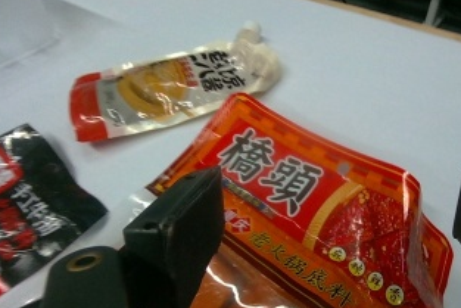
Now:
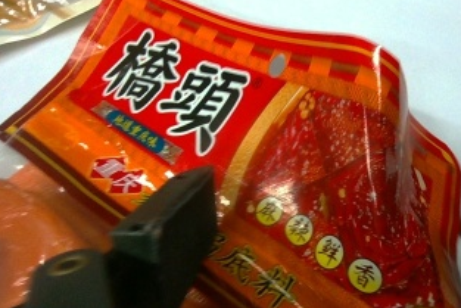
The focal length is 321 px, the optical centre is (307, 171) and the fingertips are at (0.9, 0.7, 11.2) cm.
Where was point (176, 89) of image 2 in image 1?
[271, 171]
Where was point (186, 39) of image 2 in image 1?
[277, 138]
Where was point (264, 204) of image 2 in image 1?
[334, 250]
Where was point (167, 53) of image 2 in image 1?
[264, 146]
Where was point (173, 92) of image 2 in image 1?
[269, 173]
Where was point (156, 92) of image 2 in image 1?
[257, 171]
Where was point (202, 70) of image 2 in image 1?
[289, 161]
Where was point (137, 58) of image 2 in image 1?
[242, 146]
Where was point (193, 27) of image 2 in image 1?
[283, 132]
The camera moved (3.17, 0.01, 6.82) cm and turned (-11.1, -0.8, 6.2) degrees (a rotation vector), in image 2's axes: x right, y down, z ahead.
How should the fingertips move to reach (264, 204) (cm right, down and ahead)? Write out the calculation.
In image 1: (334, 250)
Lens distortion: small
Without the rotation = (334, 250) rotated by (11.1, 0.8, -6.2) degrees = (343, 183)
Disparity in x = 343 - 264 = 79 px
Pixels from centre = 343 - 307 = 36 px
Depth = (focal length * move right - pixels from centre * move ahead) / disparity = (321 * 3.17 - 36 * 6.82) / 79 = (1017.57 - 245.52) / 79 = 772.05 / 79 = 9.8 cm
Right of the camera = (x - centre x) * depth / focal length = (264 - 307) * 9.8 / 321 = -1.3 cm
Down from the camera = (y - centre y) * depth / focal length = (204 - 171) * 9.8 / 321 = 1.0 cm
From the fingertips = (right, down, depth) - fingertips = (-1.3, 1.0, 9.8) - (0.9, 0.7, 11.2) = (-2.2, 0.3, -1.4) cm
Between the fingers? maybe
